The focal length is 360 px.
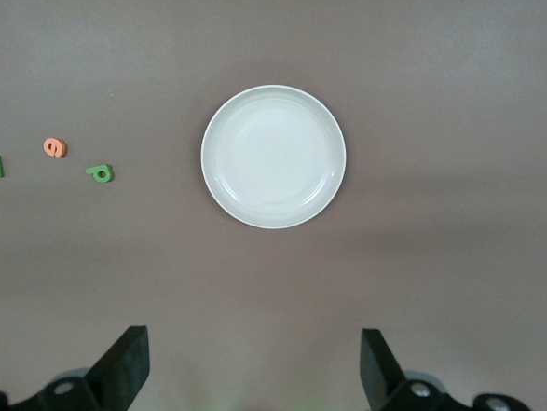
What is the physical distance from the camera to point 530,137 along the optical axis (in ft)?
1.67

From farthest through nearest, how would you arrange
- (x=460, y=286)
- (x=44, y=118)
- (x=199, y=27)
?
1. (x=460, y=286)
2. (x=44, y=118)
3. (x=199, y=27)

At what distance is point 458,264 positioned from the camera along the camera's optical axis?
56.4cm

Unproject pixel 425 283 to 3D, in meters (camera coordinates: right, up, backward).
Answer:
(0.245, -0.126, -0.574)

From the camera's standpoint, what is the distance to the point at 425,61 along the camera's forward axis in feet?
1.58

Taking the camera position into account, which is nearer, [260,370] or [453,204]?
[453,204]

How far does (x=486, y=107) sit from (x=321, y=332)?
42.6 cm

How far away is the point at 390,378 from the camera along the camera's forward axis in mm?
113

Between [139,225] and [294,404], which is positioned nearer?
[139,225]

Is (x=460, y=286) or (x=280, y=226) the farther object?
(x=460, y=286)

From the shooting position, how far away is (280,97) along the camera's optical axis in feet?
1.58

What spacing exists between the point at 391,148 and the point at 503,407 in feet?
1.50

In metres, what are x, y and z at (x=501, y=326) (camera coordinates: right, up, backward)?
(0.387, -0.206, -0.597)

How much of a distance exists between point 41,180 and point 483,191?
2.136 ft

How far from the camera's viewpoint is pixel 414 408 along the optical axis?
95mm

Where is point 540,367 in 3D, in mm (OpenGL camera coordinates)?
(471, -287, -621)

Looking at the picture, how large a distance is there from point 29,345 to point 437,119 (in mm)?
737

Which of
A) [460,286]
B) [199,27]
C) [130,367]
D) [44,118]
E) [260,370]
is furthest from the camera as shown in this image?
[260,370]

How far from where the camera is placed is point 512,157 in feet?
1.70

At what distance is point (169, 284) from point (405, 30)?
50.4cm

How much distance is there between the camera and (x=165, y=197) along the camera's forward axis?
533 millimetres

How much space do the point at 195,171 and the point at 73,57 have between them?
216mm

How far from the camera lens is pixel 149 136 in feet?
1.67
